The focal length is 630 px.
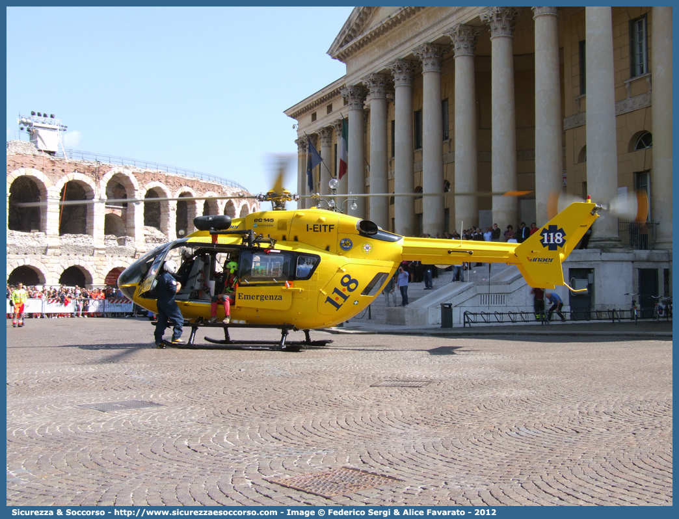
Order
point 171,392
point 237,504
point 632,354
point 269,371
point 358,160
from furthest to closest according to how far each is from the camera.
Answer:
point 358,160
point 632,354
point 269,371
point 171,392
point 237,504

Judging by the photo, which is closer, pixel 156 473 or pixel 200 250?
pixel 156 473

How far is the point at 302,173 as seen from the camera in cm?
5144

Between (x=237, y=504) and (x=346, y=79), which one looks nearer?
(x=237, y=504)

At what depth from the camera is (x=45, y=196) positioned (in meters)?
52.9

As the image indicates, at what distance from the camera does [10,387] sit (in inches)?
320

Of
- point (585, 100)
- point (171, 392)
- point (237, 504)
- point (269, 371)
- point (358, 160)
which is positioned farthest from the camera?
point (358, 160)

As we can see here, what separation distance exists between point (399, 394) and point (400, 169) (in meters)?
27.8

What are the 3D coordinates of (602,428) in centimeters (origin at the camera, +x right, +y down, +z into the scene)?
(254, 163, 609)

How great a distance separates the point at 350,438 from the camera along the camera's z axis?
5719 millimetres

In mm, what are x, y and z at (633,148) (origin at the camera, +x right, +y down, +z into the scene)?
(12338, -4649, 26453)

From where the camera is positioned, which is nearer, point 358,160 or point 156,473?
point 156,473

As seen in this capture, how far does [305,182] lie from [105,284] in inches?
754

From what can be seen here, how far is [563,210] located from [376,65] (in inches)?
995

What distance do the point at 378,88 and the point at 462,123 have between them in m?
9.33

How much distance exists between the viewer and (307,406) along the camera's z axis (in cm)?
716

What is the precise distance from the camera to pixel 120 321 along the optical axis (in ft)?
101

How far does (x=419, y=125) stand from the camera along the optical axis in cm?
3981

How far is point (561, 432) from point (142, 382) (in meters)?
5.54

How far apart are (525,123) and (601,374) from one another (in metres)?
27.6

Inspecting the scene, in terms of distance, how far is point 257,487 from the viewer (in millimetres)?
4328

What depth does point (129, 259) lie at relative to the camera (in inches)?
2170

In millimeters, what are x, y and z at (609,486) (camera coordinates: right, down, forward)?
(1856, 1565, 4344)
